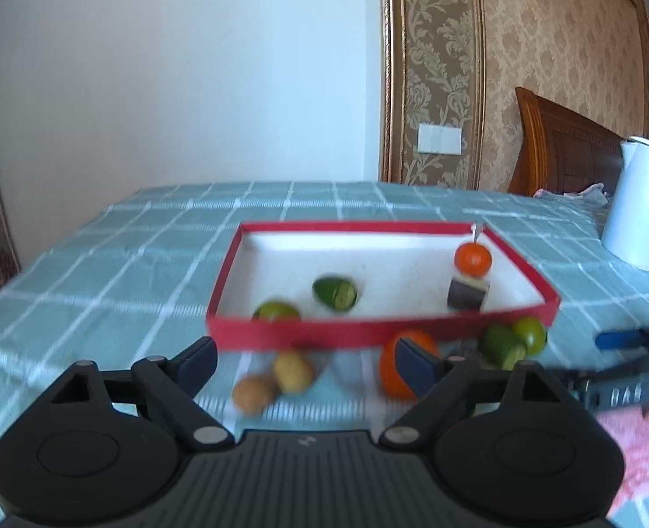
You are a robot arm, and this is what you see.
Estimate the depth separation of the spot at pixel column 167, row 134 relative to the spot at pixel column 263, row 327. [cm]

Approximately 54.6 cm

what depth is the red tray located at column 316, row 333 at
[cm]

Approximately 22.6 cm

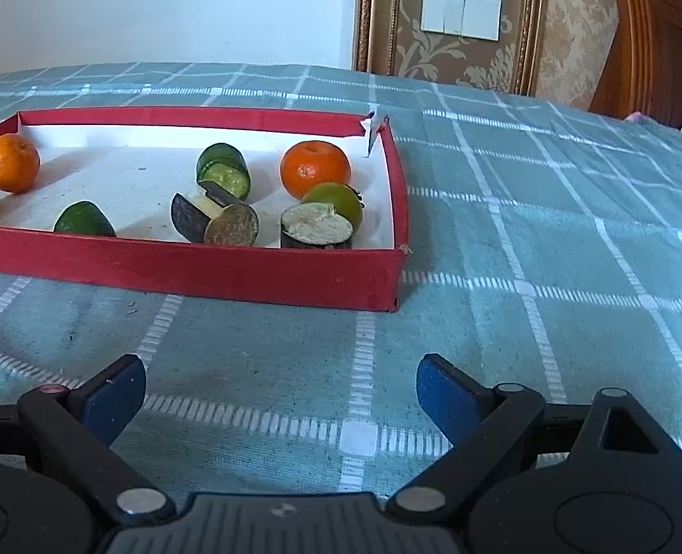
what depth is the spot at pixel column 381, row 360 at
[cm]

Approximately 19.5 cm

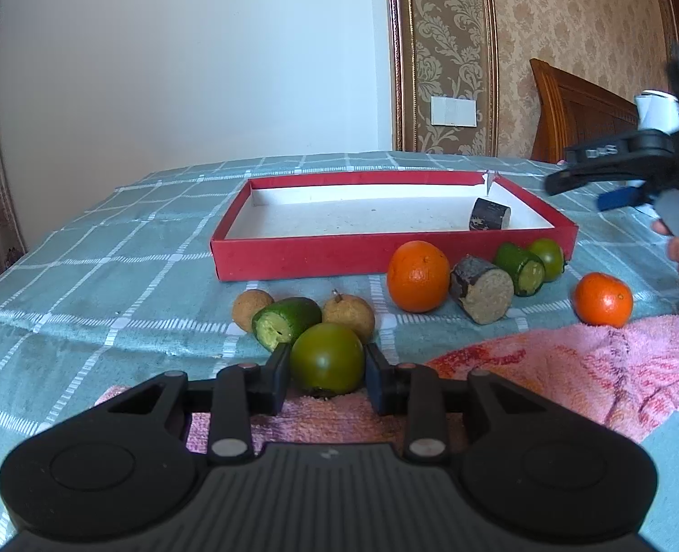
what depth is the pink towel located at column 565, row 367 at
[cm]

Approximately 13.5 cm

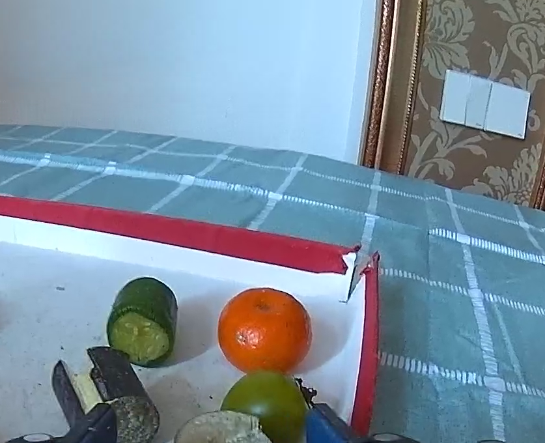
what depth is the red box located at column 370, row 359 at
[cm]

Approximately 19.7 cm

